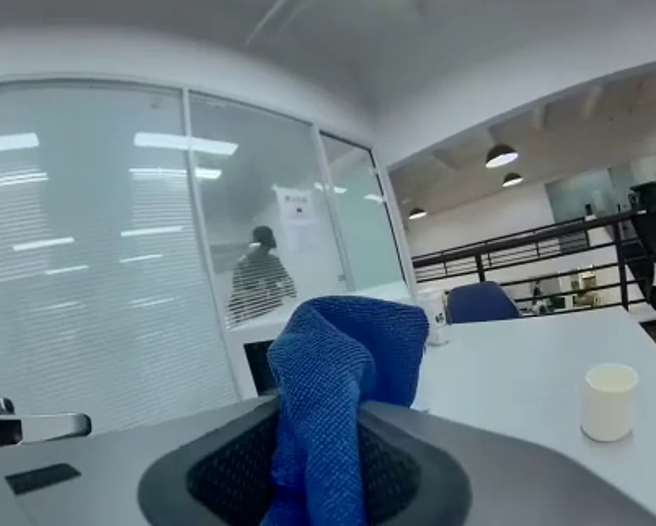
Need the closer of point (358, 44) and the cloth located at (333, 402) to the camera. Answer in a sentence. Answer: The cloth located at (333, 402) is closer to the camera.
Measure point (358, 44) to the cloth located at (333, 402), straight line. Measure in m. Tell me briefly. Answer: About 3.2 m, straight-line.
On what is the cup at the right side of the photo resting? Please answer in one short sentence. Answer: The cup is on a white table.
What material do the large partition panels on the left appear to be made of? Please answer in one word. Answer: Glass
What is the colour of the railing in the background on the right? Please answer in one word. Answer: Black
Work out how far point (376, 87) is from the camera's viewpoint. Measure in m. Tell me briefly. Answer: Around 2.5 m.
